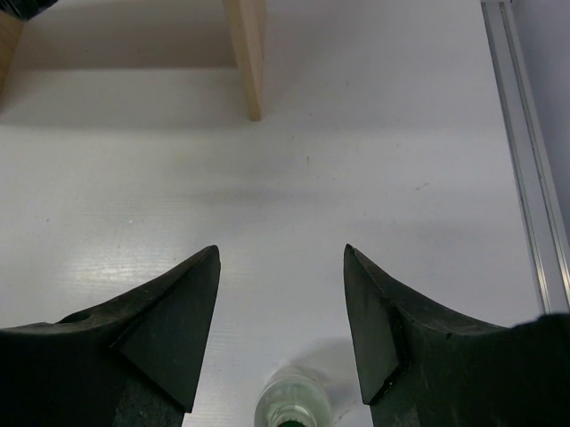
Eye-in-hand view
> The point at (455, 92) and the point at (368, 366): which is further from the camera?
The point at (455, 92)
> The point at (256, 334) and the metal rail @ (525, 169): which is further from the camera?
The metal rail @ (525, 169)
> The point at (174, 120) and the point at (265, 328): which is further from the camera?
The point at (174, 120)
